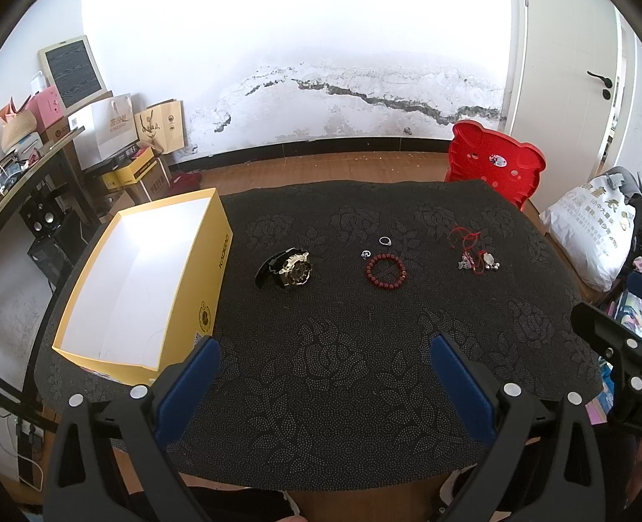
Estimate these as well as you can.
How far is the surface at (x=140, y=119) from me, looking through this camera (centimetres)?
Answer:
That's 118.4 centimetres.
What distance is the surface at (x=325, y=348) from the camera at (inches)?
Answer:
Maybe 12.8 inches.
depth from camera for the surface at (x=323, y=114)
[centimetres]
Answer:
Its depth is about 145.9 centimetres.
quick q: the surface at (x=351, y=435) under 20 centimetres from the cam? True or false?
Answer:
False.
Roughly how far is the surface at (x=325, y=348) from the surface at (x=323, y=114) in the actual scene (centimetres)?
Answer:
About 154.4 centimetres, straight-line.
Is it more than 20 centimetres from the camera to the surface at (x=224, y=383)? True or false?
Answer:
True.
